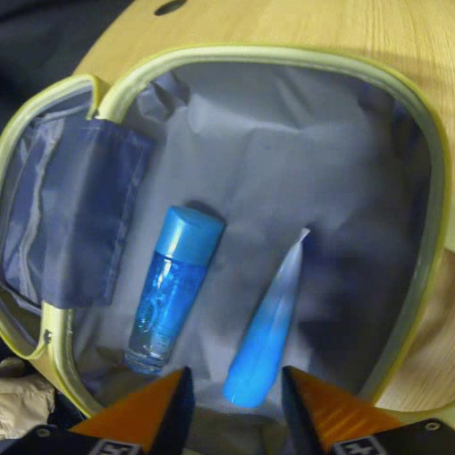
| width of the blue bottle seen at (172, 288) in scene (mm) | 35 |
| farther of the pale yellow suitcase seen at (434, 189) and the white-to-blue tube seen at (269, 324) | white-to-blue tube |
